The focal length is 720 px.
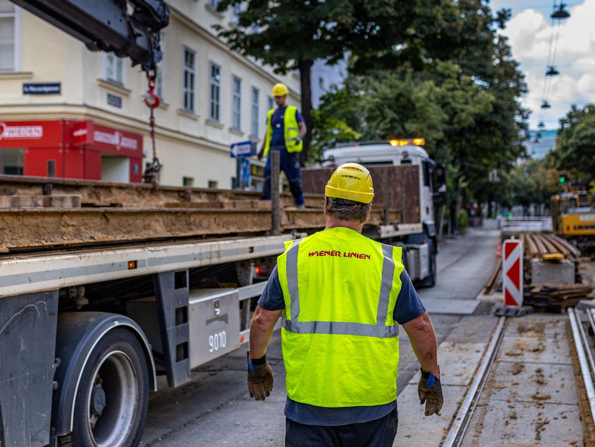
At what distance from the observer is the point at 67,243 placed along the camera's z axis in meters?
4.08

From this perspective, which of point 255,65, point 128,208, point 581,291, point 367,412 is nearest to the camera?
point 367,412

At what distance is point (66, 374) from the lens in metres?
3.93

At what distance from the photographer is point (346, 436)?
2.90m

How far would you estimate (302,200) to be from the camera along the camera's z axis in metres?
9.22

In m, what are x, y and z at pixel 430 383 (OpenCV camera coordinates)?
(0.57, 0.69, 3.11)

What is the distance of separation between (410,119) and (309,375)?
30283 mm

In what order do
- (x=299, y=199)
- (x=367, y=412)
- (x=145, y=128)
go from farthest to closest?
(x=145, y=128)
(x=299, y=199)
(x=367, y=412)

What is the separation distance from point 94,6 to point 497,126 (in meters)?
32.6

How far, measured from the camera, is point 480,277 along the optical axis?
60.3 feet

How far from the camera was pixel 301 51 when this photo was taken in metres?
18.0

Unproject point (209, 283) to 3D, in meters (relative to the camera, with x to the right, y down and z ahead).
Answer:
(-0.77, 0.53, 6.25)

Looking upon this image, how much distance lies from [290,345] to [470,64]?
36172 mm

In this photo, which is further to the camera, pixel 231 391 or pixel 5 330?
pixel 231 391

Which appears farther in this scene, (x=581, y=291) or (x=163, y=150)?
(x=163, y=150)

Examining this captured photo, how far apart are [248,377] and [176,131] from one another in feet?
60.1

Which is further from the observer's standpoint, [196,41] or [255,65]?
[255,65]

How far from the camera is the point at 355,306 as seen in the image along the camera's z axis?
2.89 metres

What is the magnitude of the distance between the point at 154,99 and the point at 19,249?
159 inches

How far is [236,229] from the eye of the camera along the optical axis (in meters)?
6.50

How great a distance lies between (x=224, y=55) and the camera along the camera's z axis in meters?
24.5

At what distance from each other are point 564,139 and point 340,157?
40891 mm

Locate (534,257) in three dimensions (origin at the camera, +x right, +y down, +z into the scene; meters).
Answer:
(4.52, 0.65, 13.95)
